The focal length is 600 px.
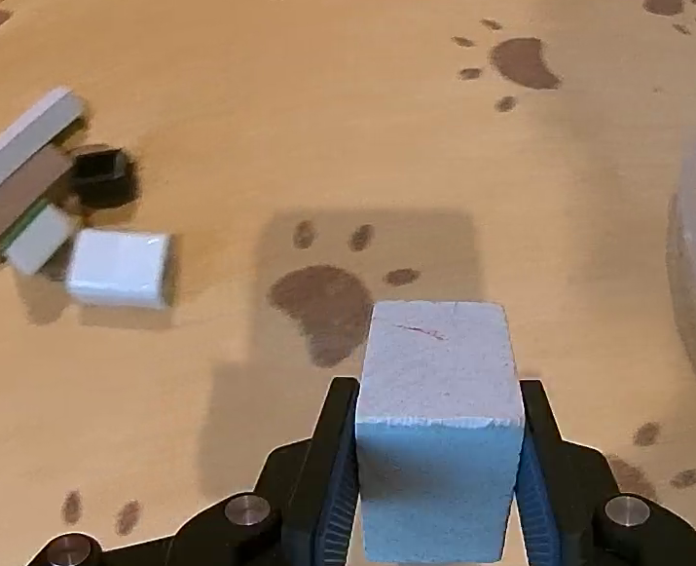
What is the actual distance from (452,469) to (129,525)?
0.529ft

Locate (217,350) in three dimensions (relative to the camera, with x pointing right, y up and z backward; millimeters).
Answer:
(-54, -28, -241)

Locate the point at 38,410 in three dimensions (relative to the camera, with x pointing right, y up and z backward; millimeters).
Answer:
(-133, -55, -229)

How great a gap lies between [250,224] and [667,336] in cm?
19.4

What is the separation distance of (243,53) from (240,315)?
151mm

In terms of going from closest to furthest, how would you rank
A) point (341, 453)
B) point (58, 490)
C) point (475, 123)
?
1. point (341, 453)
2. point (58, 490)
3. point (475, 123)

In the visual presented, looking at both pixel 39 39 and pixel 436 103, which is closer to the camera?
pixel 436 103

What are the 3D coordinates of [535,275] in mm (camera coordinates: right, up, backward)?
(82, 3, -254)

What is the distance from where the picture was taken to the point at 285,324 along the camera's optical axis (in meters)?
0.246

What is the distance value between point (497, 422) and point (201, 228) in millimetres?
196

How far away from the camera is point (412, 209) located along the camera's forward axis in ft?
0.878

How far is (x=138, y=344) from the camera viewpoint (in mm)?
242

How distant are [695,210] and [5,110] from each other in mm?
364

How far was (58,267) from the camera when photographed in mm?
256

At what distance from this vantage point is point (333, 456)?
94 millimetres

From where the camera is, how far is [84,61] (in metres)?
0.310

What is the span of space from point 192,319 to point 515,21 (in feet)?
0.811

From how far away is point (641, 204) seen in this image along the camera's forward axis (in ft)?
0.885

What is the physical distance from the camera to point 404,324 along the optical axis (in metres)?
0.123

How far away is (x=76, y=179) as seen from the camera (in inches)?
9.86

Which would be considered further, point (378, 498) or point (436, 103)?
point (436, 103)

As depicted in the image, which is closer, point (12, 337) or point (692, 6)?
point (12, 337)

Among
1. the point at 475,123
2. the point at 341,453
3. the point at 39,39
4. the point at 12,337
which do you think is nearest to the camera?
the point at 341,453
